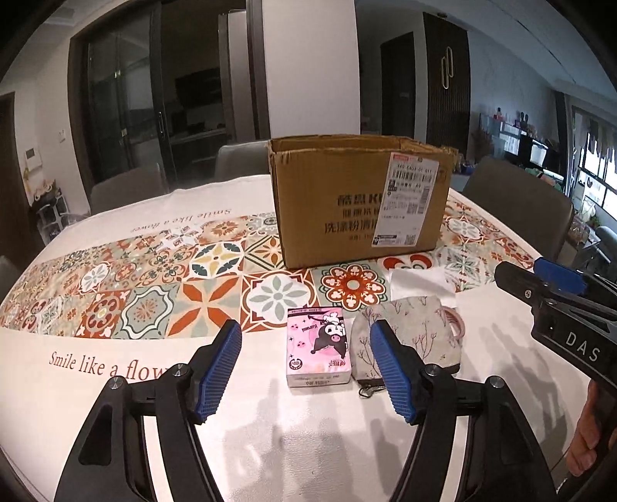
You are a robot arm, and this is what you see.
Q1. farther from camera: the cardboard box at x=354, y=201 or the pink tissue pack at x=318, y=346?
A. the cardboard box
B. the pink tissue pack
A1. A.

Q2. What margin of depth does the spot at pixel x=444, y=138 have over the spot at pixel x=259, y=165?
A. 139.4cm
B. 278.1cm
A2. A.

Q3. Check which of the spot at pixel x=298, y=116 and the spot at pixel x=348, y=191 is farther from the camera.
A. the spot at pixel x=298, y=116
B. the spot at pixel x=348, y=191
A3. A.

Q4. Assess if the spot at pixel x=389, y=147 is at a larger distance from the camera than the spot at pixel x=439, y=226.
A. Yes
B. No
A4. A.

